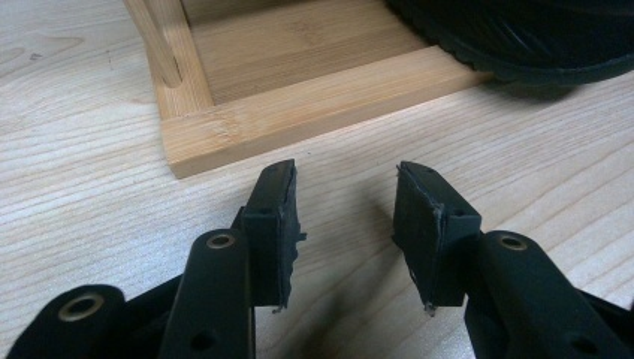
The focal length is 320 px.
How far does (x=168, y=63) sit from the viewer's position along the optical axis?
4.63 inches

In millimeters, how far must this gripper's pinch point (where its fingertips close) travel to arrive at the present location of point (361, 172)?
13

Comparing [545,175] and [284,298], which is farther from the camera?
[545,175]

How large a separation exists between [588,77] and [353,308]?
11.2 cm

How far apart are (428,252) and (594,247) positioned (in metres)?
0.075

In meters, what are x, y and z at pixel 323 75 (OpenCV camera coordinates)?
(0.004, -0.044, 0.137)

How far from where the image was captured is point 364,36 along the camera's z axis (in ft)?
0.495

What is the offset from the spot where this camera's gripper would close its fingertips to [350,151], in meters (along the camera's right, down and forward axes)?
(0.003, -0.017, 0.012)

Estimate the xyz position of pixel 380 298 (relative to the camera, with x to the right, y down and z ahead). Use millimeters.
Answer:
(20, 36, 97)

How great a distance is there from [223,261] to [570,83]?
0.130 meters

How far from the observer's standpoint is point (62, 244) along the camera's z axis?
0.104 m

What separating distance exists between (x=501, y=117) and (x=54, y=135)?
18.0 centimetres

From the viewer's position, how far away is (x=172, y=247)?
4.09 inches

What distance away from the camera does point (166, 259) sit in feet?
0.335

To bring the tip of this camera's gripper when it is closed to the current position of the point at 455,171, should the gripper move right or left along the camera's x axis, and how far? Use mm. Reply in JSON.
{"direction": "right", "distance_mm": 42}

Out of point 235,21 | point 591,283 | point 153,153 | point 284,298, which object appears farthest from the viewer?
point 235,21

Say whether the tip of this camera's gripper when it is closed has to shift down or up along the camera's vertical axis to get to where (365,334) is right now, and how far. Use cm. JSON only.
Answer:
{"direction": "down", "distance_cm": 3.8}

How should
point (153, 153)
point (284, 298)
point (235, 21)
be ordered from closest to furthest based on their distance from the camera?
point (284, 298)
point (153, 153)
point (235, 21)

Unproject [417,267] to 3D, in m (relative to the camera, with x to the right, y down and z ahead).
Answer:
(0.025, 0.022, 0.079)

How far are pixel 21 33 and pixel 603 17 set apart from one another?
238 millimetres

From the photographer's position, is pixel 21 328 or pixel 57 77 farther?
pixel 57 77

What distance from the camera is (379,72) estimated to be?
132 millimetres

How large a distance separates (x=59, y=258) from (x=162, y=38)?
79mm

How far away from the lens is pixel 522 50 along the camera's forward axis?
11.5 centimetres

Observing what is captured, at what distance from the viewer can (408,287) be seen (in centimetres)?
9.9

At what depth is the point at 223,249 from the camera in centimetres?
6.6
